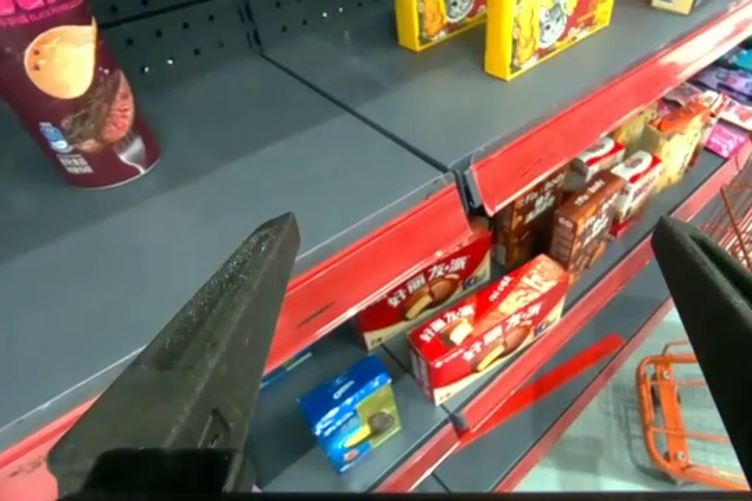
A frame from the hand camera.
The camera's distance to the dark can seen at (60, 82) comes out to 26.0 centimeters.
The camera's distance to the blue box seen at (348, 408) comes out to 48.8 centimeters.
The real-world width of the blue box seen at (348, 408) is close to 9.2 centimeters.
